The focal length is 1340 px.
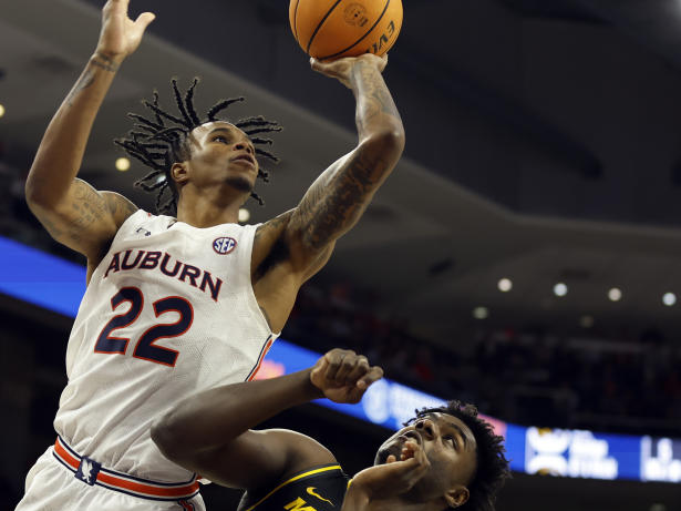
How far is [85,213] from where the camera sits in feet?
9.96

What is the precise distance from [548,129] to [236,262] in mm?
14510

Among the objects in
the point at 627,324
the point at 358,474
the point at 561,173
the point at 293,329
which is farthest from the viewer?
the point at 627,324

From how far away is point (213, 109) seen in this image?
3.56 meters

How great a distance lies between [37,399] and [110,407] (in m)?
15.5

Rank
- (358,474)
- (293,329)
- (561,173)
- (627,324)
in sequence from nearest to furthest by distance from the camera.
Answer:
1. (358,474)
2. (293,329)
3. (561,173)
4. (627,324)

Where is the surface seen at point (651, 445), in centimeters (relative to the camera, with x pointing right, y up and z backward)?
(415, -253, -1776)

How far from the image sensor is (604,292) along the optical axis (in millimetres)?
20686

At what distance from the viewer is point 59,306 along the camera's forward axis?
13.1 m

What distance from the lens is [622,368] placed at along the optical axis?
19.5m

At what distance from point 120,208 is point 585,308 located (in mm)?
18902

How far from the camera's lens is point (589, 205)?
1795 cm

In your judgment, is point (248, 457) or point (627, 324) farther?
point (627, 324)

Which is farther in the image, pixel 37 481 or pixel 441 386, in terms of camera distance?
pixel 441 386

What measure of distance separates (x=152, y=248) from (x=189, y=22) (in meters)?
10.7

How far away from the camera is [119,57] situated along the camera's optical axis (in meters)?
2.97

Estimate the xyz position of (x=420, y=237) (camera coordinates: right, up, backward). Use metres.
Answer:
(1.11, 0.25, -18.69)

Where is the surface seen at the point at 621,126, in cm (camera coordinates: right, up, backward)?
(384, 175, -1820)

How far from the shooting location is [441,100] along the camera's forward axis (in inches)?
652

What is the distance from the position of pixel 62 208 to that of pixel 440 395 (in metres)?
14.3

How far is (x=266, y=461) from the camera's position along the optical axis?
293 cm

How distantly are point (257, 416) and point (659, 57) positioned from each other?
620 inches

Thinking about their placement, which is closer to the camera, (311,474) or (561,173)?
(311,474)
